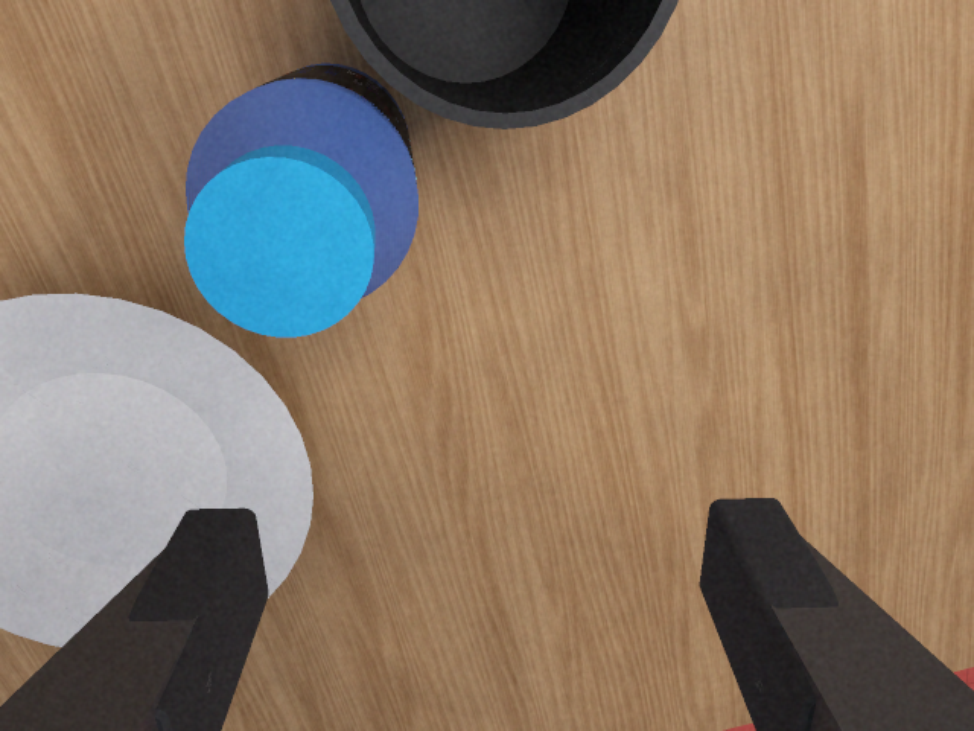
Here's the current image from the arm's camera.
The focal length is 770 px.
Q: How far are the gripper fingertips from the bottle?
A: Approx. 6.2 centimetres.
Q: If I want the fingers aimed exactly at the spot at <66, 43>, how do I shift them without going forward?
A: 11.6 centimetres to the left, 5.3 centimetres up.
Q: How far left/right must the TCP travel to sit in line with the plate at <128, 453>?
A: 12.1 centimetres to the left.
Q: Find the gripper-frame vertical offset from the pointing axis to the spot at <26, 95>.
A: 3.9 centimetres up.
